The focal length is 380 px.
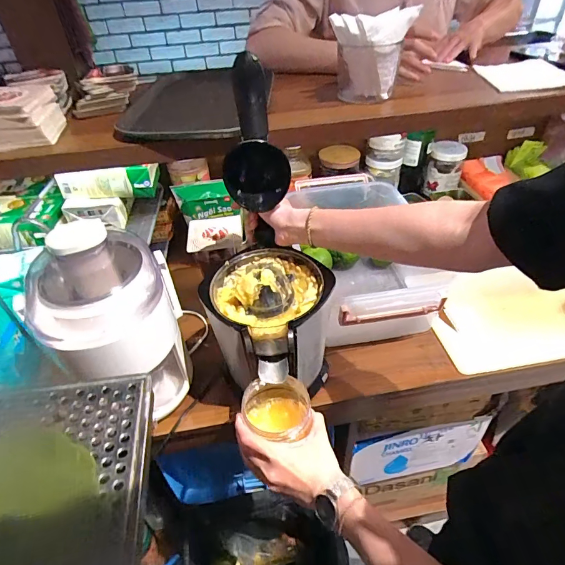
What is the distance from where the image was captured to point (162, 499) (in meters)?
1.003

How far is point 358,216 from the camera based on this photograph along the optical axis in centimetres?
45.1

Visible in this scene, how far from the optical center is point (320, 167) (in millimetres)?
898

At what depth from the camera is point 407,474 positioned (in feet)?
3.152

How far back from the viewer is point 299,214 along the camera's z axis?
1.676ft

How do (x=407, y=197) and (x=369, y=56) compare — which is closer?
(x=369, y=56)

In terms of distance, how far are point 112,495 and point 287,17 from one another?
35.38 inches

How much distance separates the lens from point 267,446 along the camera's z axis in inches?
17.29

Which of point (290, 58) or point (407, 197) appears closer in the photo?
point (290, 58)

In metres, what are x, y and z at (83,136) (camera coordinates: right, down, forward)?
(-0.351, -0.257, 0.668)

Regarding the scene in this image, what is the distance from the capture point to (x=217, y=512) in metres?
0.840

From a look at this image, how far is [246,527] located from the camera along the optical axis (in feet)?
2.971

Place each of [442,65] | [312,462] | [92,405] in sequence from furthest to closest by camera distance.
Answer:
[442,65] > [312,462] > [92,405]

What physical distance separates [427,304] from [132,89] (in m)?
0.638

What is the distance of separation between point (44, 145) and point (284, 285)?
46.4cm

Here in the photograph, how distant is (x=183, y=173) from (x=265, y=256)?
0.386m

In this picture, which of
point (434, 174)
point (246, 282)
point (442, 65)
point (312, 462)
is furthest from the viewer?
point (434, 174)

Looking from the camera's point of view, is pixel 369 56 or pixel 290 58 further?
pixel 290 58

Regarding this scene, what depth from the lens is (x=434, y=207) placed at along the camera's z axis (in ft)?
1.300

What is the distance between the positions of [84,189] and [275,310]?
0.464m

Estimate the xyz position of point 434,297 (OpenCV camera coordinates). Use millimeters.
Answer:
(238, 24, 594)

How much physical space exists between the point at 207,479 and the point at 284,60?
934 mm

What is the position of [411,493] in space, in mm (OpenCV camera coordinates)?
(360, 588, 1057)
